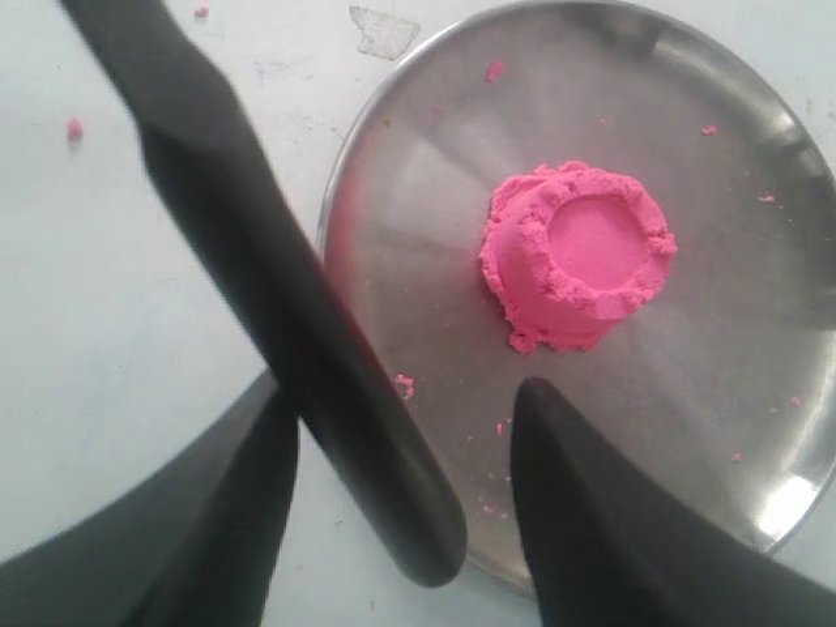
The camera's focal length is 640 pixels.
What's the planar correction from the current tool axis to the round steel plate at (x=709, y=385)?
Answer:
Go 124 mm to the right and 63 mm down.
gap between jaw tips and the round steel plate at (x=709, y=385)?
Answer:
194 mm away.
